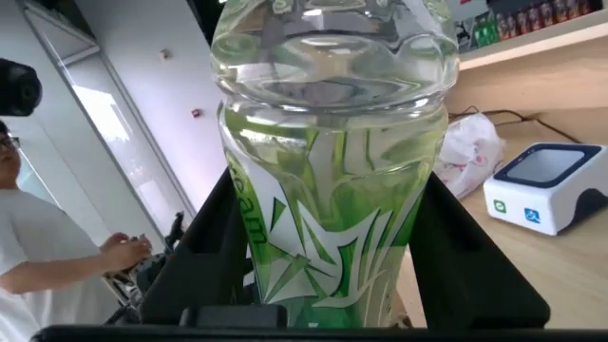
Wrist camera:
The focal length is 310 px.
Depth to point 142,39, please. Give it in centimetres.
331.7
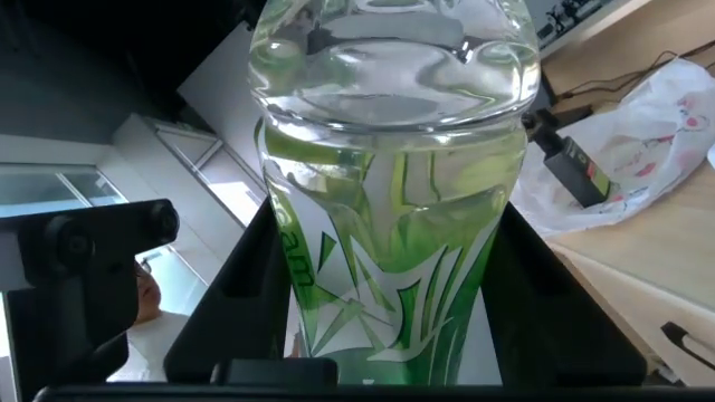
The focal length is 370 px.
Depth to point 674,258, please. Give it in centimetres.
34.2
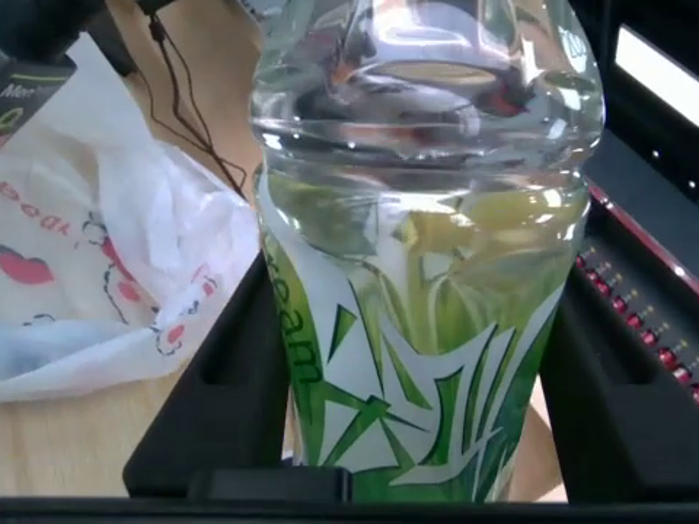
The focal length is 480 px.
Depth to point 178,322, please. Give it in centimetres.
26.2
